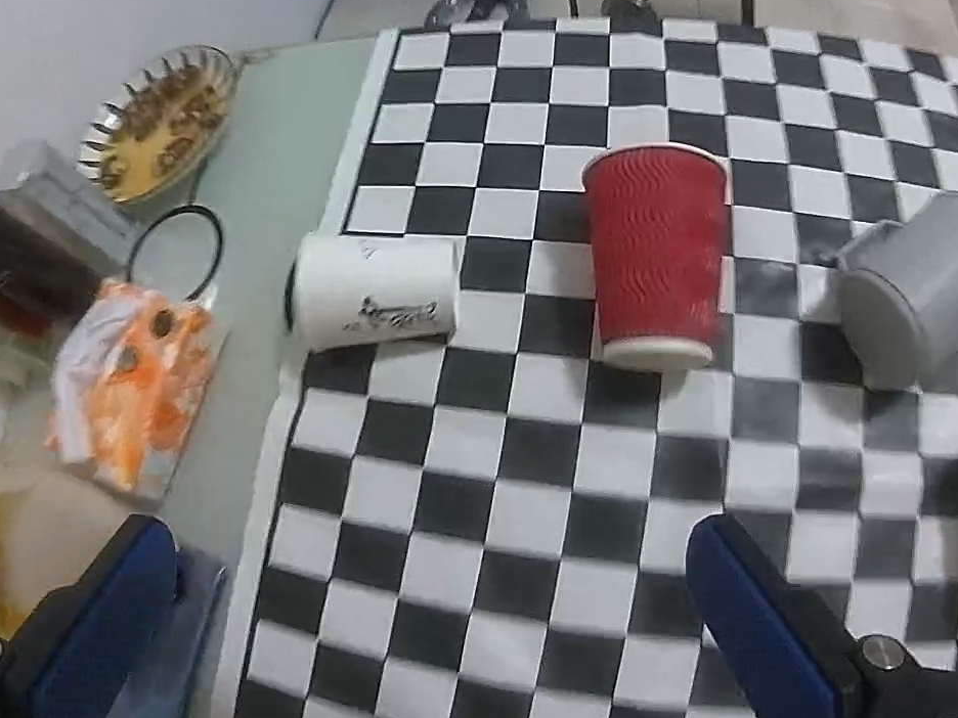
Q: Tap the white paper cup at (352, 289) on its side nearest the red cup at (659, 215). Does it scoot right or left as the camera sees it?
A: left
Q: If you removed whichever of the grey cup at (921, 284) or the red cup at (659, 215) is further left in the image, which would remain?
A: the grey cup
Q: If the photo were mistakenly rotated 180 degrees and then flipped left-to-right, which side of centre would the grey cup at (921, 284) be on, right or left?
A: right
